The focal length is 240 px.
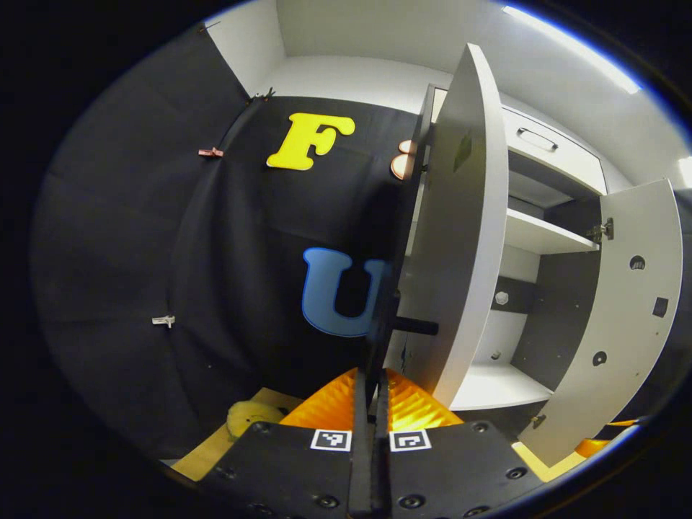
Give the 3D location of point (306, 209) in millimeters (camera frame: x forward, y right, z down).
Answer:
(499, -89, -126)

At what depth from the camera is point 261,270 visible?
503 mm

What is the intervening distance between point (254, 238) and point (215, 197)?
190 mm

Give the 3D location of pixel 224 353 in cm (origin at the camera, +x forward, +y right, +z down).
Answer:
(50.4, -32.9, 27.6)

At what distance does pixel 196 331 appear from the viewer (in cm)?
51.3

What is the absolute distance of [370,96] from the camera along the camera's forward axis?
1.637 feet

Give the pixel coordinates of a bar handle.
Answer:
(539, 134)

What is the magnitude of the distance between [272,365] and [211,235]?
39.8 centimetres

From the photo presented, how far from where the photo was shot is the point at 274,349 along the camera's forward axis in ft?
1.621

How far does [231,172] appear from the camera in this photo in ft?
1.723

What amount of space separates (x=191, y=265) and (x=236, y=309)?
0.625 ft

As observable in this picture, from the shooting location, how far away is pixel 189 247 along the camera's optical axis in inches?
20.59

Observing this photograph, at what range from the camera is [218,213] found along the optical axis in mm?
522

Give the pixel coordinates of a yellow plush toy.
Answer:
(249, 417)

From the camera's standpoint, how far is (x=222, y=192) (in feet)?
1.717

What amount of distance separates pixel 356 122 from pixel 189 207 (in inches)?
20.55
